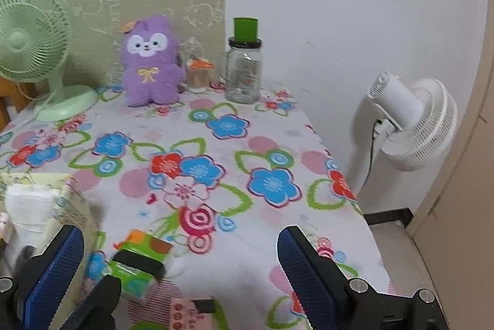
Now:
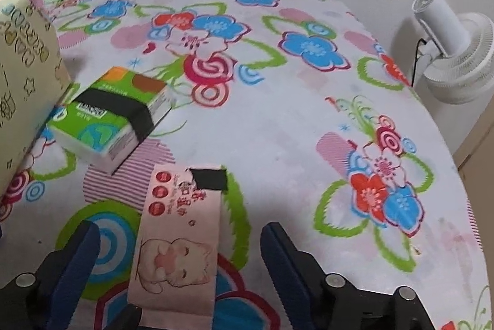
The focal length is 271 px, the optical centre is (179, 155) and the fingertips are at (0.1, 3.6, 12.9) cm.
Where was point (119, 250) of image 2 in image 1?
out of view
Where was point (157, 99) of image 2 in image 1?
[167, 256]
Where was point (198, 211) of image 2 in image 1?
[200, 325]
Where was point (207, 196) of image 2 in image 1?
[204, 316]
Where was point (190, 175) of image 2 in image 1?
[193, 305]
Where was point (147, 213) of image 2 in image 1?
[172, 328]
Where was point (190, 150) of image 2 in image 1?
[191, 289]
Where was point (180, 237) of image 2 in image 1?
out of view
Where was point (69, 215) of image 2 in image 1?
out of view
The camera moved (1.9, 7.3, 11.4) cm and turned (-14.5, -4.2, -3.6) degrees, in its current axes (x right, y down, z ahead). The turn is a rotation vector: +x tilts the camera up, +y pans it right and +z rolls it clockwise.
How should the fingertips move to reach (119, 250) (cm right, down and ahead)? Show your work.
Match in image 1: out of view, so can't triangulate
Depth ≈ 13.4 cm
Right of the camera ≈ -3.2 cm
Down from the camera ≈ 5.0 cm
Offset = (right, down, depth) − fingertips = (-3.2, 5.0, 13.4) − (0.1, 3.6, 12.9) = (-3.3, 1.4, 0.5) cm
Between the fingers? maybe
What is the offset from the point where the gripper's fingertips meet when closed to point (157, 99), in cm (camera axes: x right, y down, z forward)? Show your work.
Match in image 1: (167, 256)
Lens distortion: too large to triangulate
Depth ≈ 17.9 cm
Right of the camera = (x − centre x) × depth / focal length = (157 − 179) × 17.9 / 271 = -1.5 cm
Down from the camera = (y − centre y) × depth / focal length = (99 − 155) × 17.9 / 271 = -3.7 cm
Offset = (right, down, depth) − fingertips = (-1.5, -3.7, 17.9) − (0.1, 3.6, 12.9) = (-1.6, -7.3, 5.0) cm
Between the fingers? no
